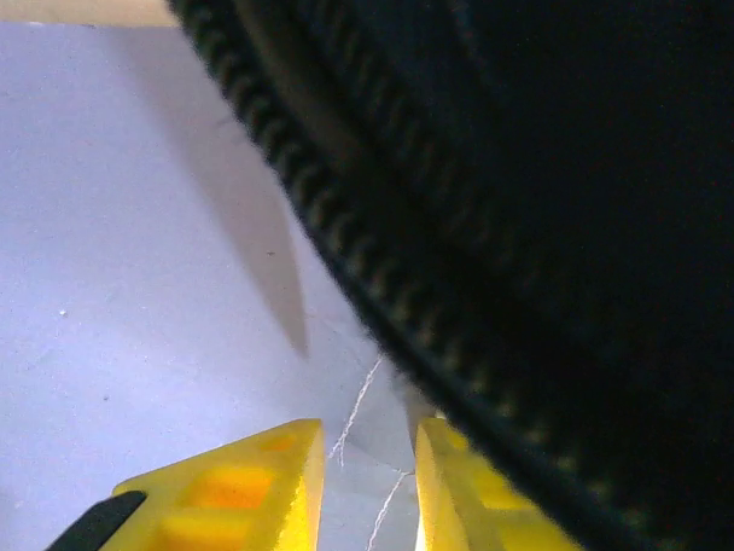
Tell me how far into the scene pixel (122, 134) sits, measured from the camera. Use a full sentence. The camera is separated from pixel (122, 134) by 4.1 inches.
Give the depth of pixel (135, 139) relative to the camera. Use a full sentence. From where the picture was taken, pixel (135, 139) is about 4.0 inches away.
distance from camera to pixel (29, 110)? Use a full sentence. From the look of it, pixel (29, 110) is 4.4 inches from the camera.
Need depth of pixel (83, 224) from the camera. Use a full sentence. Relative to the camera, pixel (83, 224) sits at a depth of 4.5 inches.
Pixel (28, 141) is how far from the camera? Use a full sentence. Pixel (28, 141) sits 4.5 inches from the camera.
